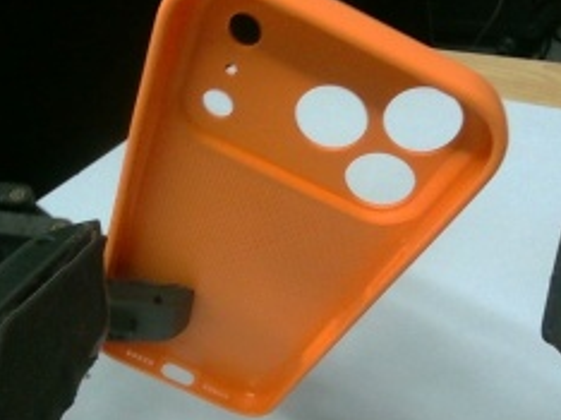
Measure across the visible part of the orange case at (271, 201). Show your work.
Real size ≈ 7.6 cm
Opposite edges: (132, 132), (402, 267)
Apparent size = √((402 − 132)² + (267 − 132)²) = 302 px
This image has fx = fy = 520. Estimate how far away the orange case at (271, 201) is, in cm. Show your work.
Distance = focal length × real size ÷ apparent size = 520 × 7.6 ÷ 302 = 13.1 cm
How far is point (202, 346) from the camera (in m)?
0.190
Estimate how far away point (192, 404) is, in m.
0.292
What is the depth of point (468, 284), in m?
0.297
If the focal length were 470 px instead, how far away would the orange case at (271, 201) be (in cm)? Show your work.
Distance = focal length × real size ÷ apparent size = 470 × 7.6 ÷ 302 = 11.8 cm
